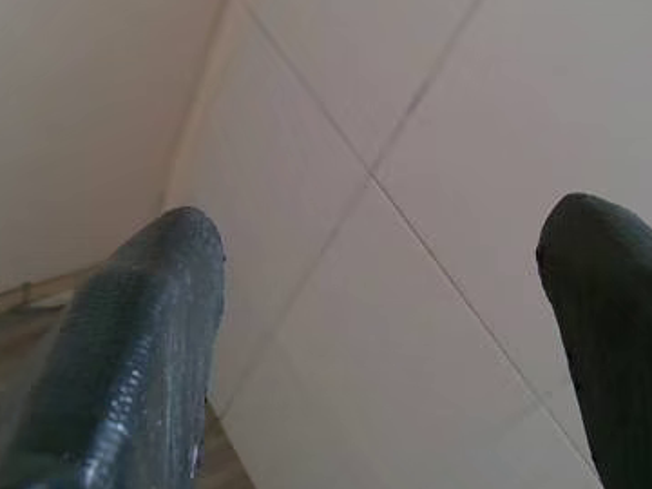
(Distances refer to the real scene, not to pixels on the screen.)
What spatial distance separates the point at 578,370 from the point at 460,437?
1.500 ft

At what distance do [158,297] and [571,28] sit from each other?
357 millimetres

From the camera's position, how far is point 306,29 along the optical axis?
54.8cm

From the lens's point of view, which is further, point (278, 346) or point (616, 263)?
point (278, 346)

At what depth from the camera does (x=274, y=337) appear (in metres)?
0.716

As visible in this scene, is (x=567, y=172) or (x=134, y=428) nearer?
(x=134, y=428)

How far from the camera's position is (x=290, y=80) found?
582mm

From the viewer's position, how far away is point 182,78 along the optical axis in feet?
2.190

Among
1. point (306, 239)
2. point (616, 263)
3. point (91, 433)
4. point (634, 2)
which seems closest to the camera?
point (91, 433)

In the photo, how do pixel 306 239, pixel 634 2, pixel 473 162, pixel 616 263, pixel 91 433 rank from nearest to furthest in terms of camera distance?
pixel 91 433 < pixel 616 263 < pixel 634 2 < pixel 473 162 < pixel 306 239

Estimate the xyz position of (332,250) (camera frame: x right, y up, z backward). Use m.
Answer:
(0.005, -0.004, -0.599)

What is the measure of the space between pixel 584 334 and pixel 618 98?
0.312 m

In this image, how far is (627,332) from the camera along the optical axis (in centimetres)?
7.6

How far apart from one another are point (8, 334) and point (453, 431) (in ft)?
1.842

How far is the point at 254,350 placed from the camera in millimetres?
758

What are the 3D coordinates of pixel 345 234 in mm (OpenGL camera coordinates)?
(15, 9, -577)

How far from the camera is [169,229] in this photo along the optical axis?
0.087m

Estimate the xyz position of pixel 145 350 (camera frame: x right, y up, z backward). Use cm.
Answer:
(-1.5, -0.9, -6.4)

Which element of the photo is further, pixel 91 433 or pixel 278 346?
pixel 278 346

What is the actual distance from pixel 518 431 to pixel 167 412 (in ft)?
1.452

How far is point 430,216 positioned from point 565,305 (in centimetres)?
40.4

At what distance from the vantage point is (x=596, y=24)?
1.190 ft

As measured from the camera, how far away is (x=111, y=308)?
0.067 m
